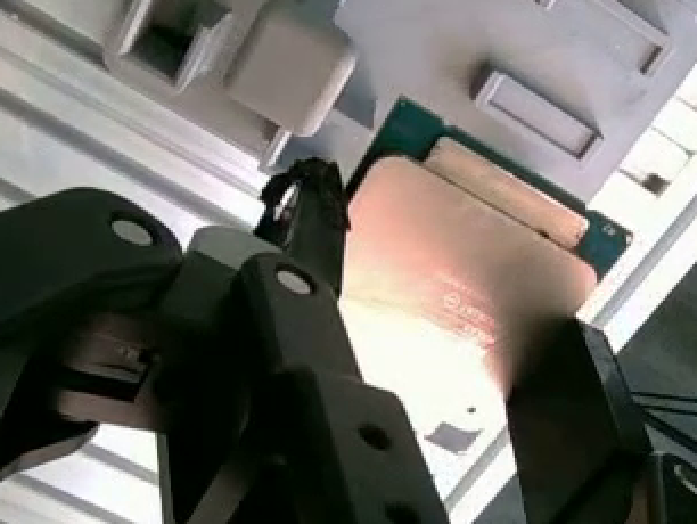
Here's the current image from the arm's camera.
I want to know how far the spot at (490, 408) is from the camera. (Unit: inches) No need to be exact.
6

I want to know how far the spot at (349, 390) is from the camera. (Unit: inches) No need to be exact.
4

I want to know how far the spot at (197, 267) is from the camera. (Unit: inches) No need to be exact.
5

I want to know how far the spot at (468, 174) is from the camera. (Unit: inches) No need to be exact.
6

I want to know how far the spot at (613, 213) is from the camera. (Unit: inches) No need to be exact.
17

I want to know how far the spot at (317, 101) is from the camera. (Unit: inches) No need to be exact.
10

